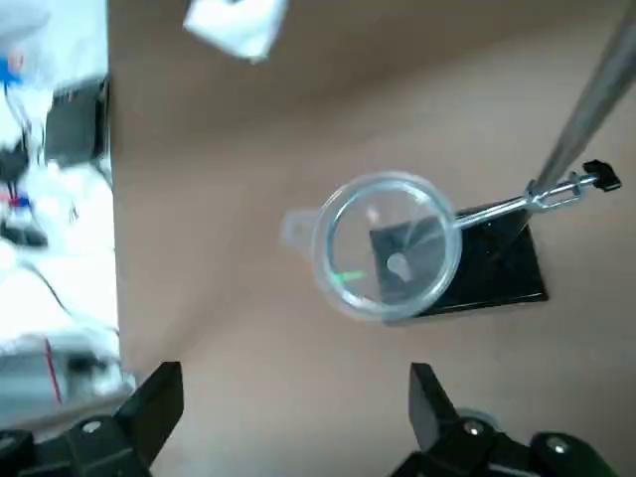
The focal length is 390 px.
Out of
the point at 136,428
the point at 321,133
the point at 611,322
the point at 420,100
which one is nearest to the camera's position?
the point at 136,428

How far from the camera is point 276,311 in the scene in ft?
1.996

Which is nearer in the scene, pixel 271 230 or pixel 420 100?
pixel 420 100

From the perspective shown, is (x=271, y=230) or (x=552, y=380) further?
(x=271, y=230)

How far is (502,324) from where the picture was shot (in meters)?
0.496

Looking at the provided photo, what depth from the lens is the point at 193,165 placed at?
704 mm

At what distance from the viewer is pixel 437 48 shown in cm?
57.3

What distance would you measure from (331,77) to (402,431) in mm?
547

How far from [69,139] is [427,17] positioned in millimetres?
726

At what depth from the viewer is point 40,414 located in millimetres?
540

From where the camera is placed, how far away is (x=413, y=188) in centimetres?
23.6

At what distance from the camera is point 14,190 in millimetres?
873

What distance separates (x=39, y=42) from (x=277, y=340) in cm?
92.0

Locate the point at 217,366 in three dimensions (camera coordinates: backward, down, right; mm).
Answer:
(-633, 201, -169)

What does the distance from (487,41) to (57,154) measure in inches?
32.85

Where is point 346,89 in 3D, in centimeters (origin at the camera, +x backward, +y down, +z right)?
(-61.6, -24.7, 4.3)

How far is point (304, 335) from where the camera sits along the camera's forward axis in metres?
0.587
